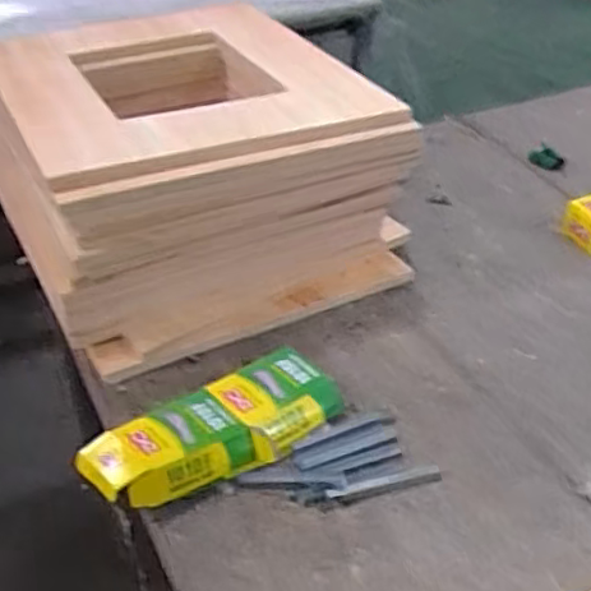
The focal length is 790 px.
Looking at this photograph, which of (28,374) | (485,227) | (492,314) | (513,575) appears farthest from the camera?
(28,374)

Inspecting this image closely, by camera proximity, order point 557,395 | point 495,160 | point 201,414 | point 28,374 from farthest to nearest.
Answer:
point 28,374 → point 495,160 → point 557,395 → point 201,414

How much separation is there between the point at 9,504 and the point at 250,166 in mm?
916

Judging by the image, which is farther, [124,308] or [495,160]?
[495,160]

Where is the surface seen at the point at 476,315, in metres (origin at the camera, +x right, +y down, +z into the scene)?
(0.216, 0.024, 0.946)

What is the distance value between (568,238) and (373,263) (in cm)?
26.5

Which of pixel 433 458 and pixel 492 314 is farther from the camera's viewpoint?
pixel 492 314

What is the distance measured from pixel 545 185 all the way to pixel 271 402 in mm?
672

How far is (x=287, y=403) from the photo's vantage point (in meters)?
0.79

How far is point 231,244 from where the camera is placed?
2.831 feet

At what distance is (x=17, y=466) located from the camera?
150.2 centimetres

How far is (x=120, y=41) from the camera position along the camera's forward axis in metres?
1.06

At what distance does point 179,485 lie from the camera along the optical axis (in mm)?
709

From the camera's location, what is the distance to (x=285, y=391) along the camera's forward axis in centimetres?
80.3

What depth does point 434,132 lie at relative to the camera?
1.33 m

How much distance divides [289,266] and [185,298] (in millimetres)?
134

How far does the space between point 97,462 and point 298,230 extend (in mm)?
351

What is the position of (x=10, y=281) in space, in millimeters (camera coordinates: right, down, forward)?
(-632, -31, 1749)

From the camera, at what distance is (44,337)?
5.664ft

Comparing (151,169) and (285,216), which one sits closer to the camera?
(151,169)

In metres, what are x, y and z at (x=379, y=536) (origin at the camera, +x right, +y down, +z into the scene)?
(0.074, 0.211, 0.696)

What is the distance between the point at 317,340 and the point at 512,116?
2.339ft

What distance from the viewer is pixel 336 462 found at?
0.75 metres
